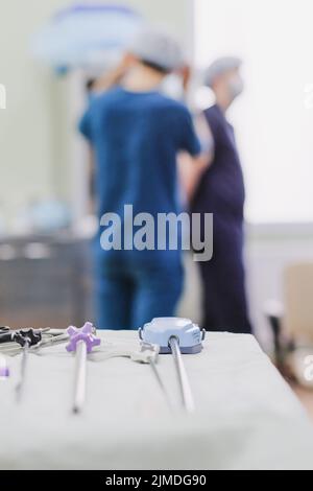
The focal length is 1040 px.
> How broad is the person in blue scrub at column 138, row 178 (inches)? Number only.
16.8
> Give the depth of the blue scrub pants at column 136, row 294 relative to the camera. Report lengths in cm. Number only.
427.7
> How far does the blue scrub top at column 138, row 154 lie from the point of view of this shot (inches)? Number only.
164.7
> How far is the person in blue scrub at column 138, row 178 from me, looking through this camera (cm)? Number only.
417.4
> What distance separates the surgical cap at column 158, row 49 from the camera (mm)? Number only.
4232
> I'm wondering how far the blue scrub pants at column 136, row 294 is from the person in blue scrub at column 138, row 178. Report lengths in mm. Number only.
481
